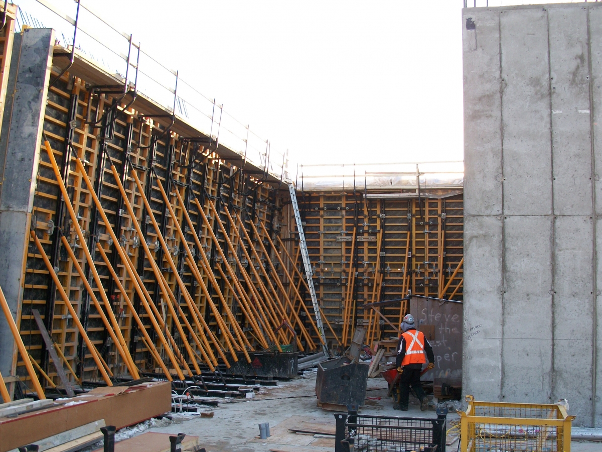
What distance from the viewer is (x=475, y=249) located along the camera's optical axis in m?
8.80

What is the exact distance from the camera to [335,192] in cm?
1918

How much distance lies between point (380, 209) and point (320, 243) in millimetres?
2224

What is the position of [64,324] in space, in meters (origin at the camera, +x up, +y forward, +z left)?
(-1.72, 10.31, 4.13)

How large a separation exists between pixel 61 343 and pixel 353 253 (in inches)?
411

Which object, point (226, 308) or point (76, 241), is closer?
point (76, 241)

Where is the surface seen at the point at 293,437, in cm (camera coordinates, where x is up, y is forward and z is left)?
(-276, 770, 9)

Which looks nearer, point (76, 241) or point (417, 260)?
point (76, 241)

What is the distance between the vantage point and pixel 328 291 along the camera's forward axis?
18949mm

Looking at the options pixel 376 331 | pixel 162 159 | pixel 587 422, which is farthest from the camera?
pixel 376 331

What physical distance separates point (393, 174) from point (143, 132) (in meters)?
8.85

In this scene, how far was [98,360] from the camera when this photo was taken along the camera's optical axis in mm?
9146

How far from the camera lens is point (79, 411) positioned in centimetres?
677

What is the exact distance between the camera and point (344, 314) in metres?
18.5

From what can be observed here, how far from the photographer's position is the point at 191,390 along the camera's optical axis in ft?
34.7

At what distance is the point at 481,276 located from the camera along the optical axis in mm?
8739

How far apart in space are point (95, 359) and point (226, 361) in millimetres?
3999

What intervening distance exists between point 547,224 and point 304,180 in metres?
11.5

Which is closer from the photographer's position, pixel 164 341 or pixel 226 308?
pixel 164 341

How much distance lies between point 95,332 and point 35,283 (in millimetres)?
1966

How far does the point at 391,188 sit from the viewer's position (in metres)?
18.6

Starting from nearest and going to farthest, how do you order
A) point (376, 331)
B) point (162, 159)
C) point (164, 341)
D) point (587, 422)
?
1. point (587, 422)
2. point (164, 341)
3. point (162, 159)
4. point (376, 331)

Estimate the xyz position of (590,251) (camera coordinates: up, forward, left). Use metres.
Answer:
(-0.37, 8.51, -4.19)
